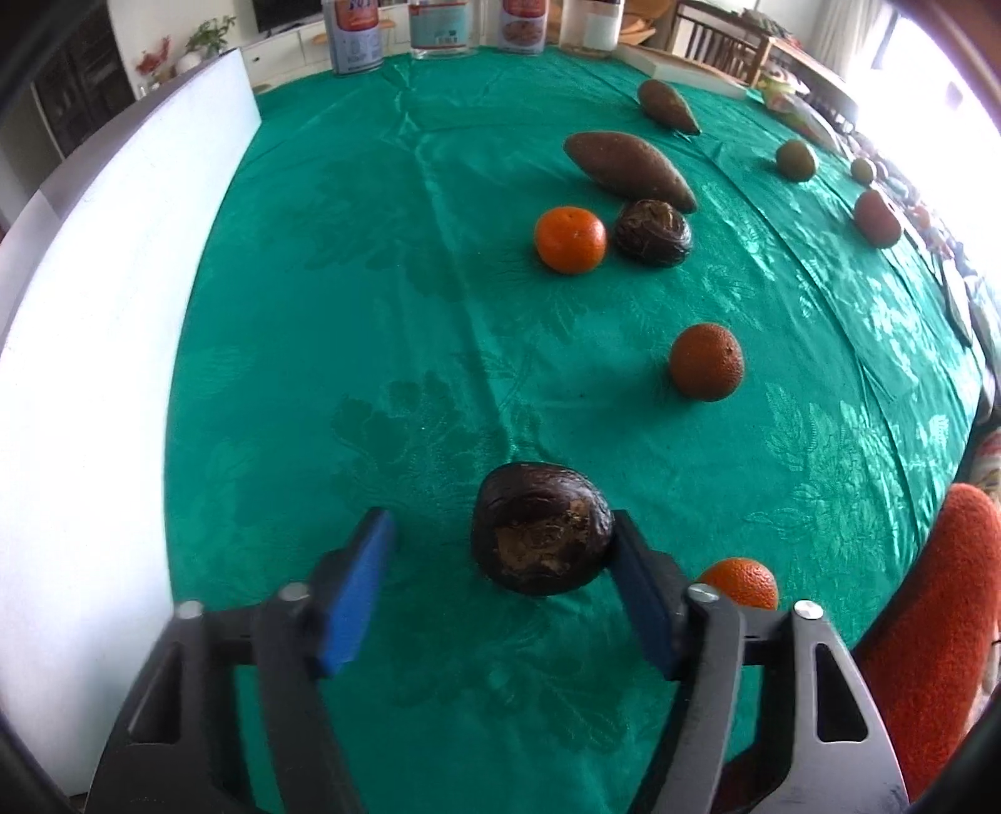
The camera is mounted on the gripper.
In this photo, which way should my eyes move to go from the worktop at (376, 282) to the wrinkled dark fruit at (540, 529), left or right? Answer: right
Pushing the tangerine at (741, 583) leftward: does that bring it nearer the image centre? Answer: yes
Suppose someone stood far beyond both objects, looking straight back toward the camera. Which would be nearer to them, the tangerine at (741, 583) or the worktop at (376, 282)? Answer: the worktop
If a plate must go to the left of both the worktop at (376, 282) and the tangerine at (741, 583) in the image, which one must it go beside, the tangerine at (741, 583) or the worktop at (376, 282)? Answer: the worktop
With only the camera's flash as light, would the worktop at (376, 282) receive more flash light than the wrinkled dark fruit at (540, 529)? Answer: no
